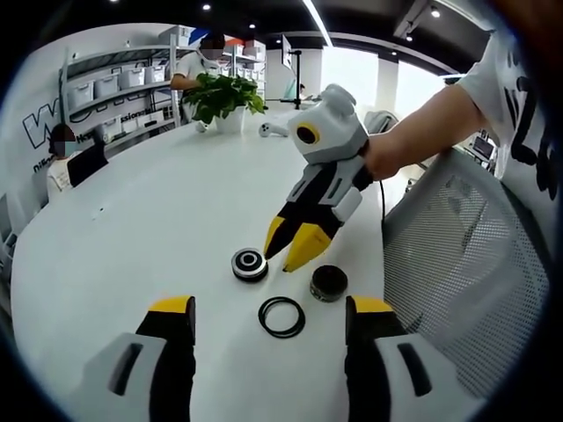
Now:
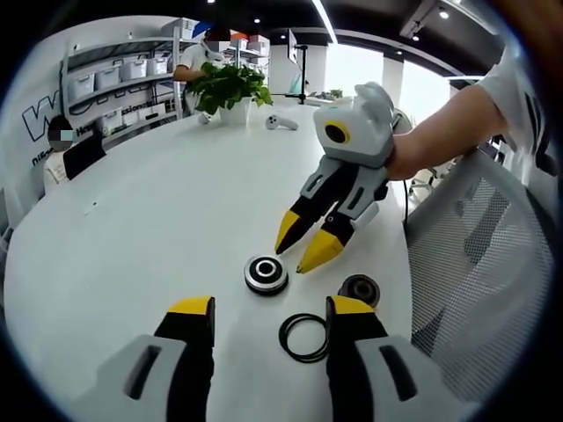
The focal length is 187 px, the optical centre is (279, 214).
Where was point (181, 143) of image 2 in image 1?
[180, 152]
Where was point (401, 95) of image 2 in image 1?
[397, 96]
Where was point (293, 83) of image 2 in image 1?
[288, 88]
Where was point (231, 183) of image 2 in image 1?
[225, 189]
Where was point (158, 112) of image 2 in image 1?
[157, 119]
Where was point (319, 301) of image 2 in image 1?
[295, 287]
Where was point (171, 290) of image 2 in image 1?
[172, 279]
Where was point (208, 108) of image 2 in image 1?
[205, 118]
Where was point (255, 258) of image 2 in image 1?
[240, 251]
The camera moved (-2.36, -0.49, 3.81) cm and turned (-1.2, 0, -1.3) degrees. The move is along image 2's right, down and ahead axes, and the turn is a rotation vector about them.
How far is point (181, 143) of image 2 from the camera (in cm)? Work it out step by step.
Same point in image 1: (180, 152)
Lens distortion: too large to triangulate
Estimated depth ≈ 54.5 cm
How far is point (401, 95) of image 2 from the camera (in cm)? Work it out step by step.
Same point in image 1: (397, 96)
Lens distortion: too large to triangulate
Estimated depth ≈ 335.6 cm
